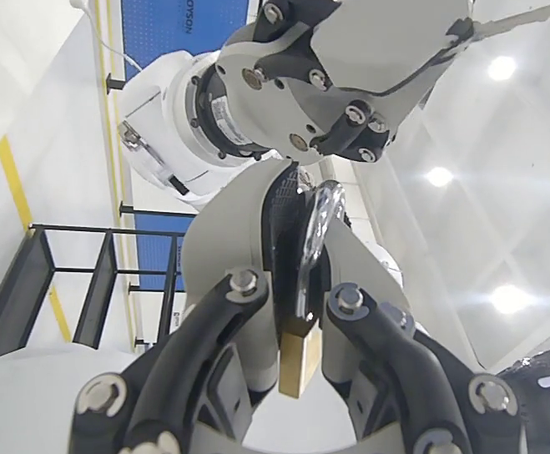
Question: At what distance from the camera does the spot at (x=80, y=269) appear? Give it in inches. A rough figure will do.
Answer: about 106 in

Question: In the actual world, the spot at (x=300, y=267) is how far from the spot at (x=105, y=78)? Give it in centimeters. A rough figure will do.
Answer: about 359 cm

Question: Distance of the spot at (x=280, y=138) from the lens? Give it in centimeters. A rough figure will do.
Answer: about 21 cm

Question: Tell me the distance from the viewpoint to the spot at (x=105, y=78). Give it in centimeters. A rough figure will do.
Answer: about 321 cm

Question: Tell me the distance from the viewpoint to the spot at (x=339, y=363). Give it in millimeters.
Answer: about 94 mm

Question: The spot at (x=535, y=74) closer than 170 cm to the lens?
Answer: no

